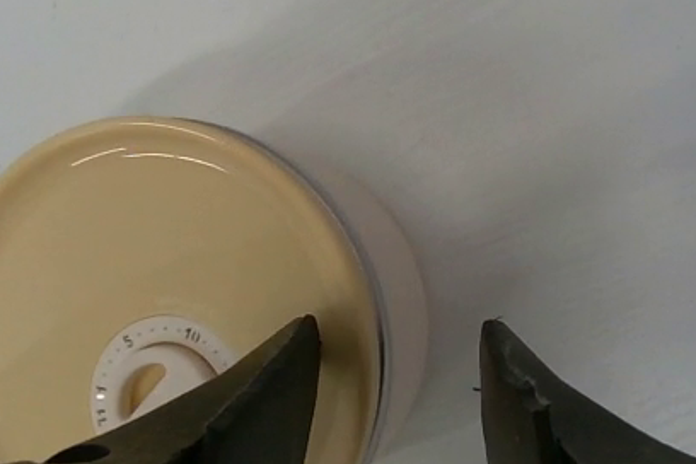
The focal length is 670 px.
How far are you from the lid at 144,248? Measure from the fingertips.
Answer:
0.062 m
